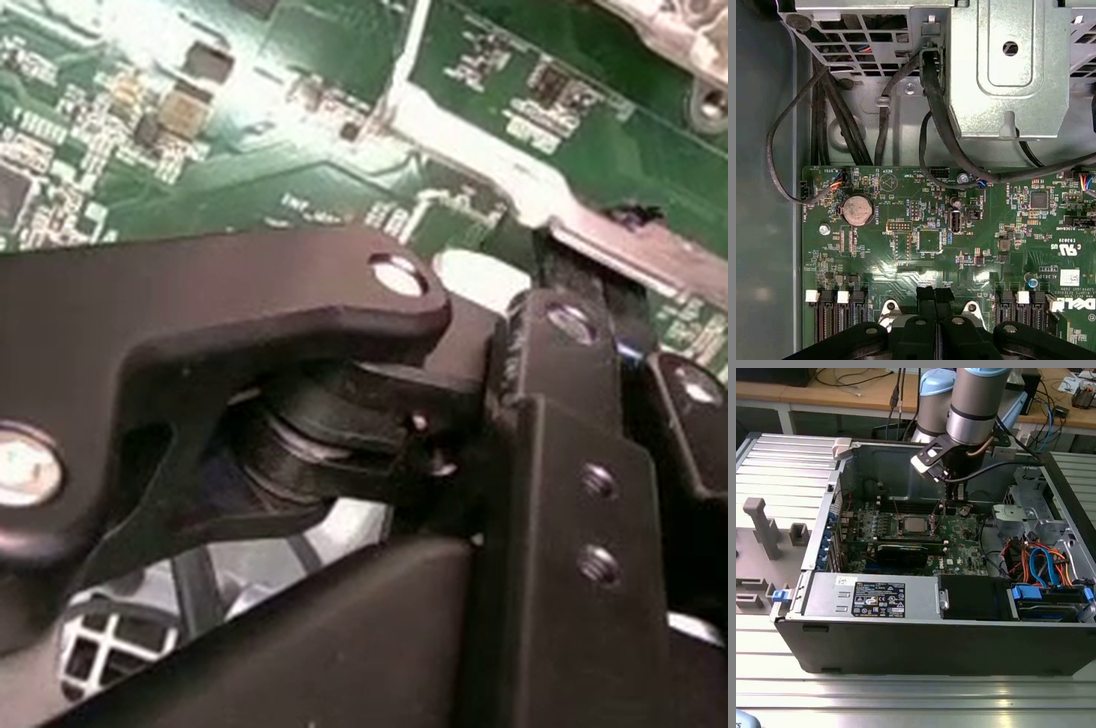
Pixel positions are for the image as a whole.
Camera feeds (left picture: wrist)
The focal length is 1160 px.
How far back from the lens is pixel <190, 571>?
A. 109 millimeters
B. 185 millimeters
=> B.
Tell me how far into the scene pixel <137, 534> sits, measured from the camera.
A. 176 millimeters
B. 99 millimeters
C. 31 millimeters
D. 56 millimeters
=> B.
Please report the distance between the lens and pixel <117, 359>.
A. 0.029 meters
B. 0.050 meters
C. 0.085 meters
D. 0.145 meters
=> C.
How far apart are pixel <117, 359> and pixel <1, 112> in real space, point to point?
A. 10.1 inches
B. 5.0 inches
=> B.
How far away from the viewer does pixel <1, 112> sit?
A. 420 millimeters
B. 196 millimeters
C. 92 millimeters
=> B.
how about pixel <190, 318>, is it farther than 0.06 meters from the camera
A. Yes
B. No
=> A.
